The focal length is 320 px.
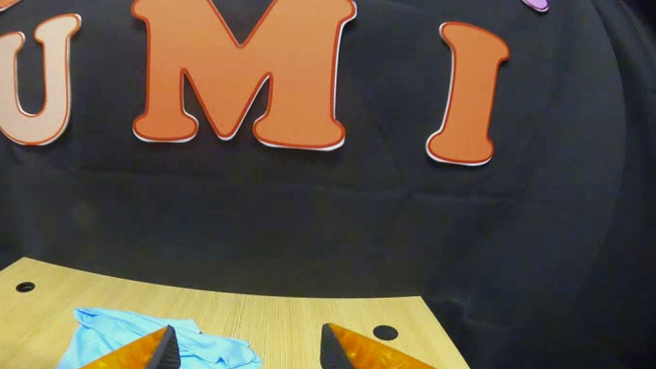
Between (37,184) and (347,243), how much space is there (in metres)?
0.705

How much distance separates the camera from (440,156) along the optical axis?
0.552 meters

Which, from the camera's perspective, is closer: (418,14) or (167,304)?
(418,14)

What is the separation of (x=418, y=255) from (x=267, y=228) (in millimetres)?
345

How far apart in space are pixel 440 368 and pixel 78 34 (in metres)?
0.937

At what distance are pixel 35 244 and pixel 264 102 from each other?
0.740m

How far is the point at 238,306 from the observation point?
1.950ft

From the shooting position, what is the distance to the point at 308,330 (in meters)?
0.542

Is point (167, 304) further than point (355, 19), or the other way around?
point (167, 304)

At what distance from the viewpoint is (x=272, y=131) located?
0.490 metres

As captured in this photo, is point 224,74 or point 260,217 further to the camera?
point 260,217

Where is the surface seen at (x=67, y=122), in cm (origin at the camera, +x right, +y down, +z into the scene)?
(-47.3, -14.6, 41.4)

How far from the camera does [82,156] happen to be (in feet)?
1.477

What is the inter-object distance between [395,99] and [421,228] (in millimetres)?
298

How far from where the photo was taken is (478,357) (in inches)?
25.72

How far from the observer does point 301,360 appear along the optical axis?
0.446 metres

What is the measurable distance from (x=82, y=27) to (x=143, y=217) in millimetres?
449

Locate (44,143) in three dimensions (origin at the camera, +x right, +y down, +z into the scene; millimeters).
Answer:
(-554, -108, 419)

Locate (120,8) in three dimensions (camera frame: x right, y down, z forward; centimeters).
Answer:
(-31.6, -35.4, 35.2)

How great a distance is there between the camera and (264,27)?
417mm

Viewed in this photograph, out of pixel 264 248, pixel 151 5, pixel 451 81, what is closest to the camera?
pixel 151 5

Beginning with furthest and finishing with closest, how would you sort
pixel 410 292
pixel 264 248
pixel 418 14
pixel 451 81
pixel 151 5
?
pixel 410 292 → pixel 264 248 → pixel 451 81 → pixel 418 14 → pixel 151 5

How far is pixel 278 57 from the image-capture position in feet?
1.445
